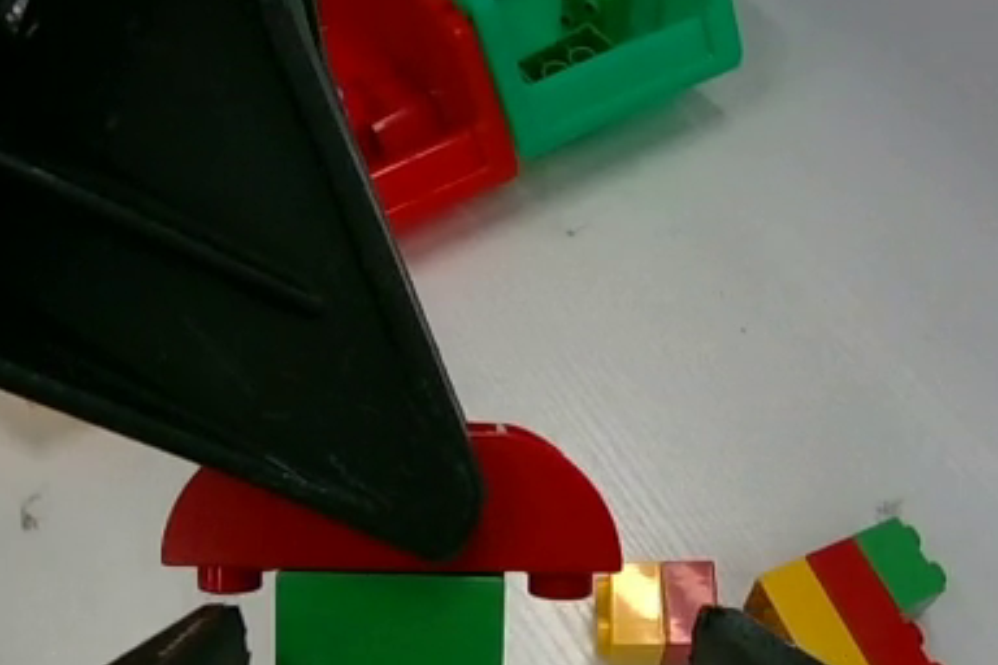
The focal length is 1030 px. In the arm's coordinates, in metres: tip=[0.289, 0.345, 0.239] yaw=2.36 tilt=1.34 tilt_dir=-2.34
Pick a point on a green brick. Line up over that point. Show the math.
Green brick: at (365, 642)
Where the gripper would land: (464, 627)
Offset right in the image ≈ -0.013 m
Offset up in the image ≈ -0.004 m
Image right, in the arm's axes = (cos(yaw), sin(yaw)) = (cos(2.36), sin(2.36)) = (-0.710, 0.704)
Image up, in the arm's axes = (-sin(yaw), cos(yaw)) = (-0.704, -0.710)
Move = offset right × image right + offset up × image up = -0.013 × (-0.710, 0.704) + (-0.004) × (-0.704, -0.710) = (0.012, -0.006) m
Goal = tip + move = (0.289, 0.345) + (0.012, -0.006) = (0.301, 0.339) m
Length of the move = √(0.012² + (-0.006)²) = 0.013 m
Lined up already (within 0.02 m)? 0.013 < 0.02, so yes
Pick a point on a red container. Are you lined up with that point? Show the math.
Red container: at (406, 58)
Where the gripper would land: (464, 627)
Offset right in the image ≈ -0.045 m
Offset up in the image ≈ 0.362 m
Image right, in the arm's axes = (cos(yaw), sin(yaw)) = (cos(2.36), sin(2.36)) = (-0.710, 0.704)
Image up, in the arm's axes = (-sin(yaw), cos(yaw)) = (-0.704, -0.710)
Move = offset right × image right + offset up × image up = -0.045 × (-0.710, 0.704) + 0.362 × (-0.704, -0.710) = (-0.223, -0.289) m
Goal = tip + move = (0.289, 0.345) + (-0.223, -0.289) = (0.066, 0.056) m
Length of the move = √((-0.223)² + (-0.289)²) = 0.365 m
Lined up (within 0.02 m)? 0.365 ≥ 0.02, so no
